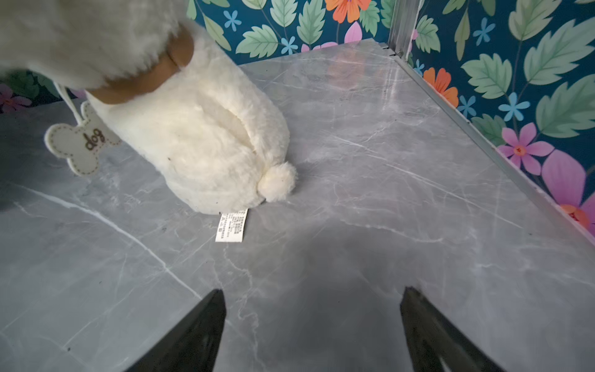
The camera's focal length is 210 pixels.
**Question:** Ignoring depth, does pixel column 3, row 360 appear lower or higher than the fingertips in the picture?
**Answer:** Lower

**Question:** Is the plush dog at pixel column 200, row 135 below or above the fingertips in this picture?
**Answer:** Above

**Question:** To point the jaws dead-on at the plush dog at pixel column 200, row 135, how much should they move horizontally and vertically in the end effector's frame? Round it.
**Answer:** Left by 7 centimetres, up by 5 centimetres

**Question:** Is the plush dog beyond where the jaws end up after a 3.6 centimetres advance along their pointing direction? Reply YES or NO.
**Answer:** YES

